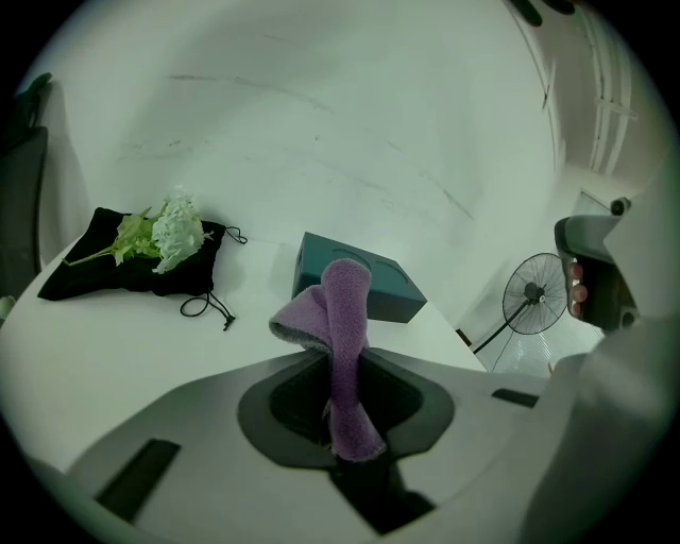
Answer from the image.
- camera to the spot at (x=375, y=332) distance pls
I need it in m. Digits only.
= 0.265
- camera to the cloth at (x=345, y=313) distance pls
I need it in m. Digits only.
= 0.098
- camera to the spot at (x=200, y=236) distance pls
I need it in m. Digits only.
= 0.209
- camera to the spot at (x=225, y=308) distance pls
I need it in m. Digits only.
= 0.177
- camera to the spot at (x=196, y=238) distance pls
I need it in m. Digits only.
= 0.195
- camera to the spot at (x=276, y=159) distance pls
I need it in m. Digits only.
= 0.262
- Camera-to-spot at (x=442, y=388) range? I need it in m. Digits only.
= 0.049
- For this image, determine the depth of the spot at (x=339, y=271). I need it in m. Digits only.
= 0.106
